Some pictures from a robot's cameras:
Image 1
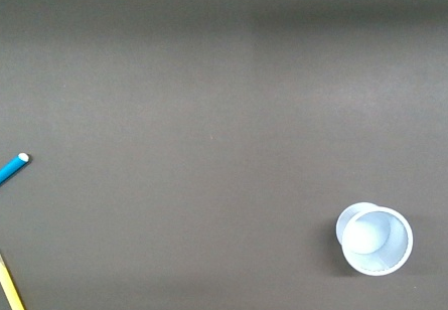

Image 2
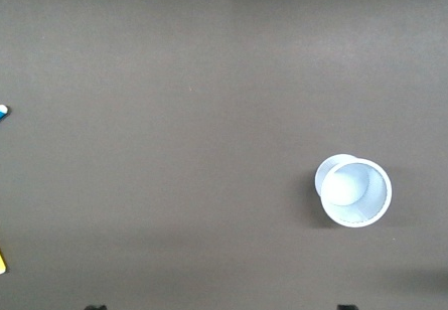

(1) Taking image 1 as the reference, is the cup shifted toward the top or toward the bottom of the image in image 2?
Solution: toward the top
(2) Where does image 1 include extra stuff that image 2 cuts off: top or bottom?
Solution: top
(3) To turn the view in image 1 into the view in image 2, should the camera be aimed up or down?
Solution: down
